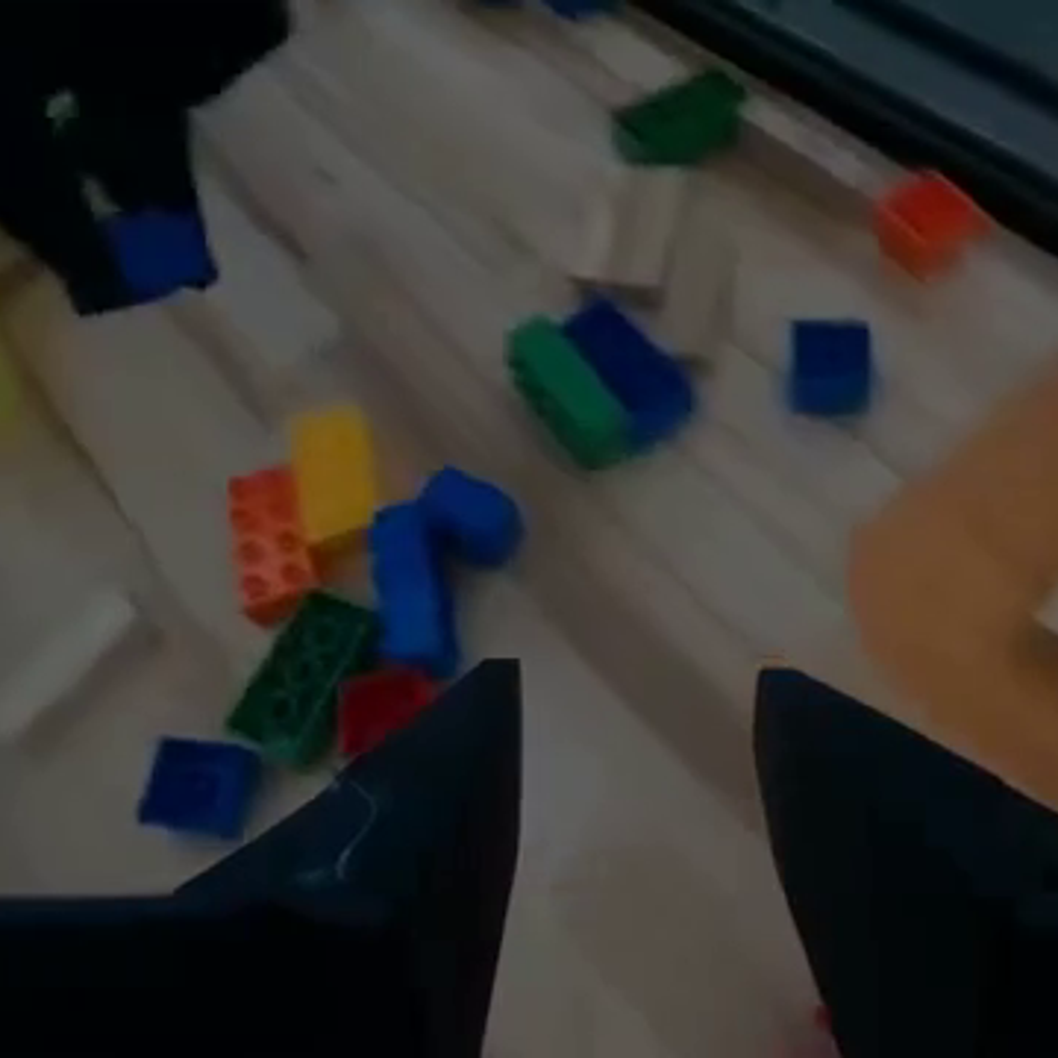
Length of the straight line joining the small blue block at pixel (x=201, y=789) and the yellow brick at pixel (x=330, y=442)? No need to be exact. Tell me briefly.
Looks like 6 inches.
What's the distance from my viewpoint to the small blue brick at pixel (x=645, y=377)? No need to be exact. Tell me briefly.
That's 15 inches.
